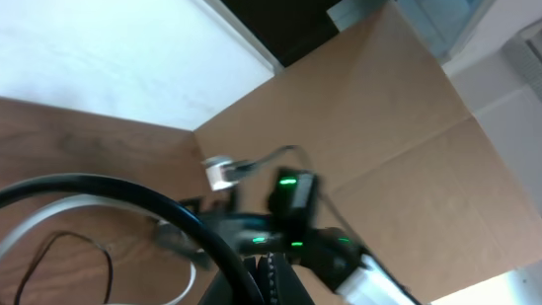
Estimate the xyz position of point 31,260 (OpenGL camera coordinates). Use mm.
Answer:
(-350, -157, -446)

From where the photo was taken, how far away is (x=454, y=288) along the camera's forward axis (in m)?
0.90

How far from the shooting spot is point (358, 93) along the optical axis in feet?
3.22

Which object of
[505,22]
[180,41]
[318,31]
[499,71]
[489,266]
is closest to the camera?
[180,41]

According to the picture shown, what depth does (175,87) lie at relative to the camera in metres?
0.80

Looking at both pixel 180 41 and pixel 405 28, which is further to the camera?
pixel 405 28

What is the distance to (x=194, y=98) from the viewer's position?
91.1 cm

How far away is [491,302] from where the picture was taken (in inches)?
102.64

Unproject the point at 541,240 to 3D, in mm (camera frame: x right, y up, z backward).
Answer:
(696, -227, -849)

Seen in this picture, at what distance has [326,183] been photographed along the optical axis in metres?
1.00

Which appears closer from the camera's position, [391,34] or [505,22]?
[391,34]

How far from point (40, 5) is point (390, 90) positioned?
0.85 metres

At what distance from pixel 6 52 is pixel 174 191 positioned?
486 millimetres

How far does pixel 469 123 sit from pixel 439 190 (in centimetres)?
19.8

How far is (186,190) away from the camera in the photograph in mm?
909

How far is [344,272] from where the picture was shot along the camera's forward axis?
1.318 feet

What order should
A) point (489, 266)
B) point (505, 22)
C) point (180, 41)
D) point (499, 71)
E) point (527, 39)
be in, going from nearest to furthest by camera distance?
point (180, 41), point (489, 266), point (505, 22), point (527, 39), point (499, 71)

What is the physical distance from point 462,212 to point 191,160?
80.9cm

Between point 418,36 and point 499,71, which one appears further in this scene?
point 499,71

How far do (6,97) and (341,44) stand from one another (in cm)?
85.2

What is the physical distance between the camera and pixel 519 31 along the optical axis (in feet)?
9.47

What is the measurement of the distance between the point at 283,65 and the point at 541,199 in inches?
126.46

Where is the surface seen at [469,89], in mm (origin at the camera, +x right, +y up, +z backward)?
(1934, 616, -3210)
